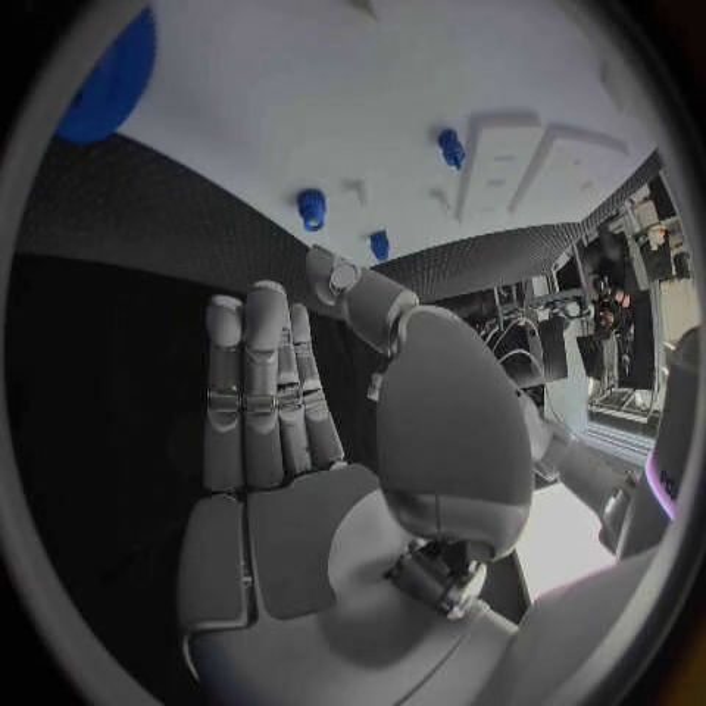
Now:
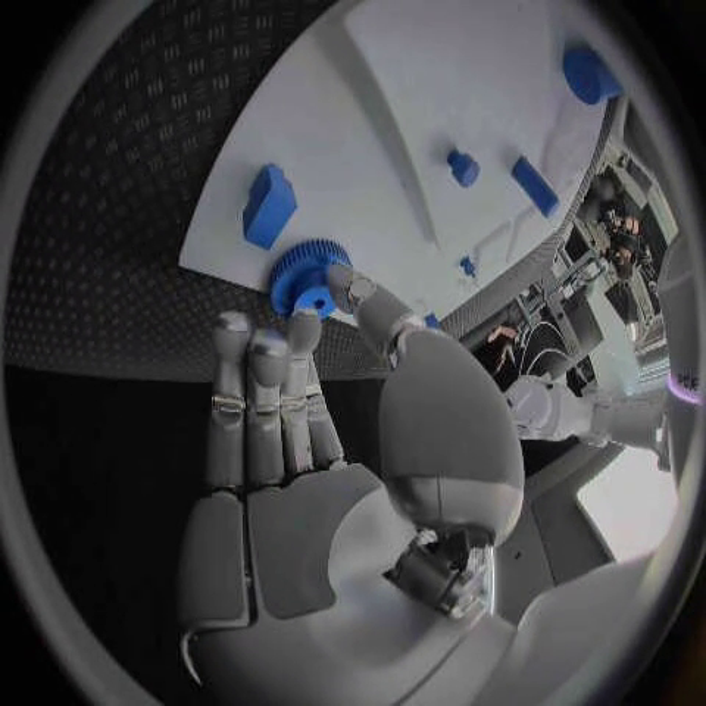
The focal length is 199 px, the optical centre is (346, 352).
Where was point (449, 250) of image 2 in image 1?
[415, 80]
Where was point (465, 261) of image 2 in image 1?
[448, 135]
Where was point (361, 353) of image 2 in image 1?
[272, 260]
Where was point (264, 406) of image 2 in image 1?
moved
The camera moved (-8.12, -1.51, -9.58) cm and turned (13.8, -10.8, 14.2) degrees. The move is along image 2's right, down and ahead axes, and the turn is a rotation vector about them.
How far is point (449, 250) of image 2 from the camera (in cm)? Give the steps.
Match in image 1: (415, 80)
Lens distortion: too large to triangulate
Estimated depth ~ 17.3 cm
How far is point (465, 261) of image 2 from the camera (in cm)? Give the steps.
Match in image 1: (448, 135)
Lens distortion: too large to triangulate
Estimated depth ~ 19.4 cm
